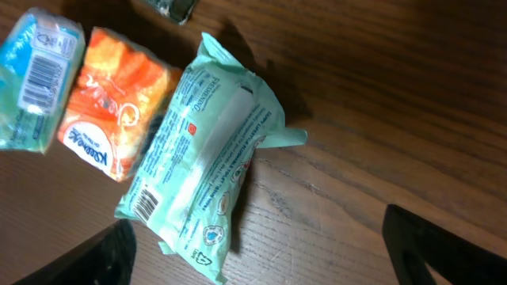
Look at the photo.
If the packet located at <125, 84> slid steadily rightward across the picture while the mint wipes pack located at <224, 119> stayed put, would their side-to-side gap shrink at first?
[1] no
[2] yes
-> [2]
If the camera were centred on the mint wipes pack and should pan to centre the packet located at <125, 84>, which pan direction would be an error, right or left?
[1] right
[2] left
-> [1]
